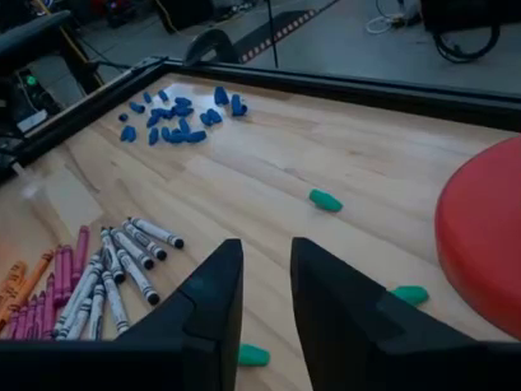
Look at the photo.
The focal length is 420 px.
To center the magenta crayon at x=79, y=260 on the tool axis, the gripper moves 6 in to the left and 6 in down.
In the gripper's frame, the pink crayon at x=49, y=315 sits relative to its pointing line, up or down, at 6 in down.
Measured from the fingertips, the grey crayon at x=136, y=233 is 11 in away.
The off-center distance of the pink crayon at x=49, y=315 from the gripper centerline is 6 in to the left.
Ignoring sideways offset, the pink crayon at x=49, y=315 is ahead of the fingertips along the approach axis by 7 in.
